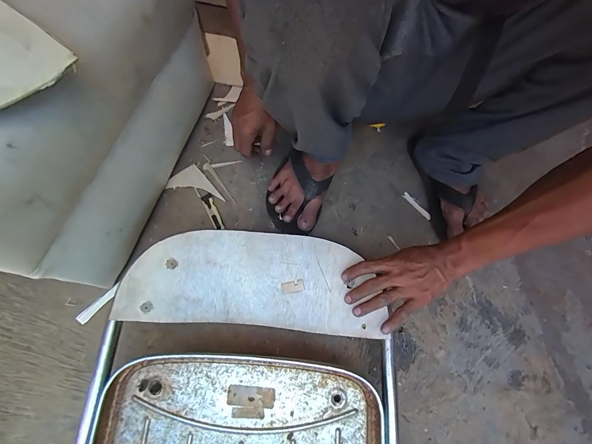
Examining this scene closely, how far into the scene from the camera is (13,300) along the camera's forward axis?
482 mm

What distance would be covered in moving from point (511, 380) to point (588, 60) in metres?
0.483

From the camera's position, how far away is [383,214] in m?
0.576

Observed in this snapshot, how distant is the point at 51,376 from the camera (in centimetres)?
44.2

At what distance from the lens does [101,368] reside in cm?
37.9

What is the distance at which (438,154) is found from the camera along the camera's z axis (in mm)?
524

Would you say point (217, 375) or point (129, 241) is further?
point (129, 241)

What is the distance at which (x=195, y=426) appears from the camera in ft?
1.230

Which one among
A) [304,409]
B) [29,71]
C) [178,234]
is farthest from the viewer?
[178,234]

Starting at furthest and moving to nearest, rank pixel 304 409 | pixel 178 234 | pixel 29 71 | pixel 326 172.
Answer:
pixel 326 172, pixel 178 234, pixel 304 409, pixel 29 71

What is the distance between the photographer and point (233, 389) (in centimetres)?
39.0

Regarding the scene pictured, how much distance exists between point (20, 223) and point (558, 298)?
0.835m

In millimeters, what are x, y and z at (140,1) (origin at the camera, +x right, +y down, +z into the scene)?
(-214, -304, 380)

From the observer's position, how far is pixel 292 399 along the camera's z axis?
0.391 m

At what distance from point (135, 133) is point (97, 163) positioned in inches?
3.16

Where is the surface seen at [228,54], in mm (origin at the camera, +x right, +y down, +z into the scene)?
(-165, -407, 672)

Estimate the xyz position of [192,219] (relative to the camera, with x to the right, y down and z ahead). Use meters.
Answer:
(-0.209, -0.006, 0.559)

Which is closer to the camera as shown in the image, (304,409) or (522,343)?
(304,409)

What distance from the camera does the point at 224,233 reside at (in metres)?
0.488

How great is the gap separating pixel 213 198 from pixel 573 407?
73.4 cm

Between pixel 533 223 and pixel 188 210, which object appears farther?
pixel 188 210

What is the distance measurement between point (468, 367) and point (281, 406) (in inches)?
13.02

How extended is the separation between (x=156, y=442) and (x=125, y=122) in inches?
17.53
